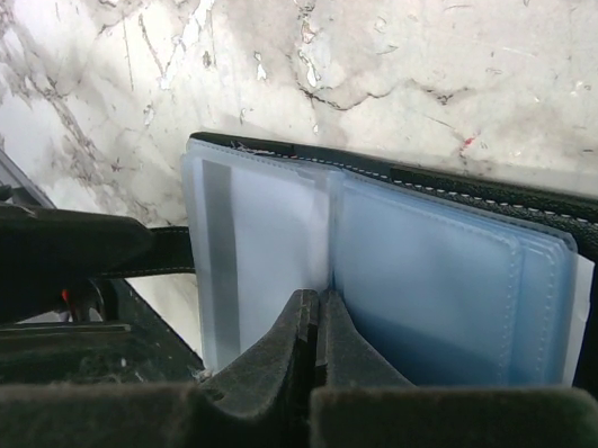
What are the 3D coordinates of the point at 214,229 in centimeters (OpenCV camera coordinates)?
(-2.9, 0.2, 17.3)

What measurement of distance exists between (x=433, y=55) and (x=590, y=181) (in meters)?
0.04

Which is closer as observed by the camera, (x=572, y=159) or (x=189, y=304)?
(x=572, y=159)

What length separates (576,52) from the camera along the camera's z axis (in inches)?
3.26

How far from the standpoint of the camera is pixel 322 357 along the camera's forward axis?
0.300 ft

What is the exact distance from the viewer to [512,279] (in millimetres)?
91

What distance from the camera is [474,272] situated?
98 mm

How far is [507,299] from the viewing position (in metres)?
0.09

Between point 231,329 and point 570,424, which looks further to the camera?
point 231,329

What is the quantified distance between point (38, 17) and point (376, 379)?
30.7cm

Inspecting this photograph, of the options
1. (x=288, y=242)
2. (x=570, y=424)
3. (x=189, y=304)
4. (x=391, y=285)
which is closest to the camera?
(x=570, y=424)

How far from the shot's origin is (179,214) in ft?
0.73

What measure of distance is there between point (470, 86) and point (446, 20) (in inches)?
0.57

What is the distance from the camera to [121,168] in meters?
0.26

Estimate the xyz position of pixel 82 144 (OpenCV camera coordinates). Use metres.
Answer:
(-0.125, -0.046, 0.296)

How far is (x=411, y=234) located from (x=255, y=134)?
0.07m

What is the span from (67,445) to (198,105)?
16.5 cm

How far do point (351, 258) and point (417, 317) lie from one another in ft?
0.08

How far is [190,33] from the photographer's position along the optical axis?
0.581 ft

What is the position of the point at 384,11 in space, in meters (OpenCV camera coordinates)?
(0.020, -0.049, 0.112)

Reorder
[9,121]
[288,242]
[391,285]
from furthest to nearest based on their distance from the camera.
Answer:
[9,121] → [288,242] → [391,285]

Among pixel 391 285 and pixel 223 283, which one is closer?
pixel 391 285

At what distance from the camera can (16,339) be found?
12.7cm
